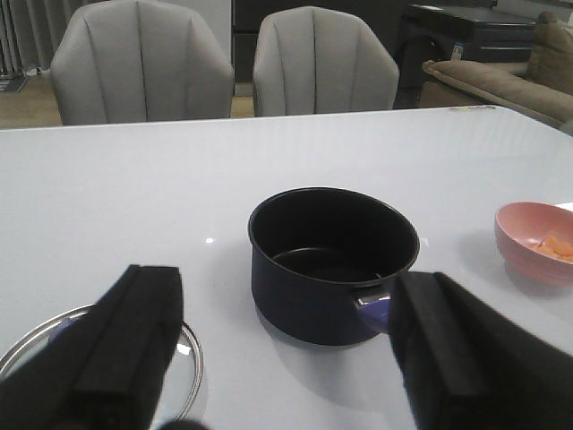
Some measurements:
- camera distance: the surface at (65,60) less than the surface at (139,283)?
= nope
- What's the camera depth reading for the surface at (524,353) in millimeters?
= 73
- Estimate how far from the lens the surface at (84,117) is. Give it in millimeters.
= 1168
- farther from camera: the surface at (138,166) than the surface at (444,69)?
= nope
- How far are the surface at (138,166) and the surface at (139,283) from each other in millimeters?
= 655
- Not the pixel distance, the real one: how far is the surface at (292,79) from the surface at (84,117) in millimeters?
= 600
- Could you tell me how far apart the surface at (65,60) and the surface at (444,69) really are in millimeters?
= 1381
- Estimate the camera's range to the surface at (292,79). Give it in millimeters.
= 1352
